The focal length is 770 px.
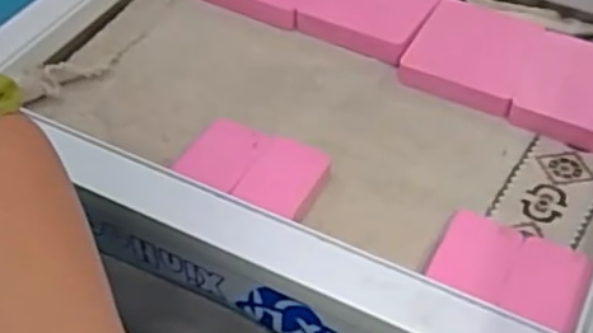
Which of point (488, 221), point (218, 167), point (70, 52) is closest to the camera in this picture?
point (488, 221)

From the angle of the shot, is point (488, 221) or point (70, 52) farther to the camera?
point (70, 52)

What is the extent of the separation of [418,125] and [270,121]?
0.11 meters

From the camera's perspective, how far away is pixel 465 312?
42.8cm

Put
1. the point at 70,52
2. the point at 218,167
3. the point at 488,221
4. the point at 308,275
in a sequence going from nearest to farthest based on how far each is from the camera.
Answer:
the point at 308,275 → the point at 488,221 → the point at 218,167 → the point at 70,52

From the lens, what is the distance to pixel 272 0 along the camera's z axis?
25.85 inches

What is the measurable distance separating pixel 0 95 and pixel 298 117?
0.29 meters

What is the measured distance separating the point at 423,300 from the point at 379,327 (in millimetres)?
29

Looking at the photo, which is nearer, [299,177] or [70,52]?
[299,177]

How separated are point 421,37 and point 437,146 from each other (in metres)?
0.10

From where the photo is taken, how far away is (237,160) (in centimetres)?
54.9

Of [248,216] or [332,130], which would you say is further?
[332,130]

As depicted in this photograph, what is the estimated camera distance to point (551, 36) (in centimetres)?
63.7

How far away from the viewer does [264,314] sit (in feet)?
1.60

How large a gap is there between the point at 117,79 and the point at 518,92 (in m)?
0.31

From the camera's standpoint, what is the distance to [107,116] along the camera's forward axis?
0.59m

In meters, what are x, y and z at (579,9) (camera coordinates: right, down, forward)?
(0.242, -0.134, 0.647)

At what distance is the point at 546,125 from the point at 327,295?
0.24 meters

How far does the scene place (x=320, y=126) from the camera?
1.917 feet

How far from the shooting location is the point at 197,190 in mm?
490

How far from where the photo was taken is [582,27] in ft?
2.12

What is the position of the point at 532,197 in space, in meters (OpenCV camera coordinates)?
(0.166, 0.022, 0.535)

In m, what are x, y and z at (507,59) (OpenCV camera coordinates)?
(0.169, -0.086, 0.608)
